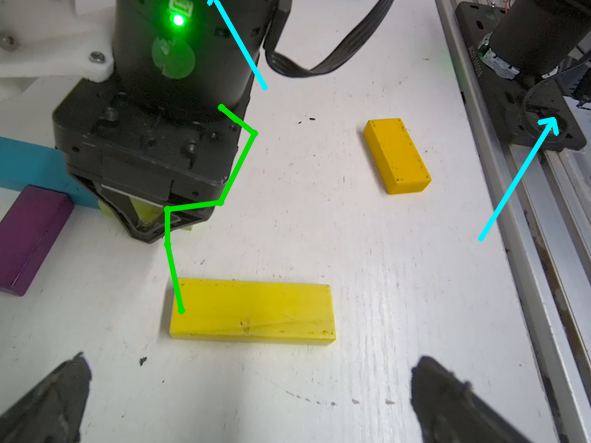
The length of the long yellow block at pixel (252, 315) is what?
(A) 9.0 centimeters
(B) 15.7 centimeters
A

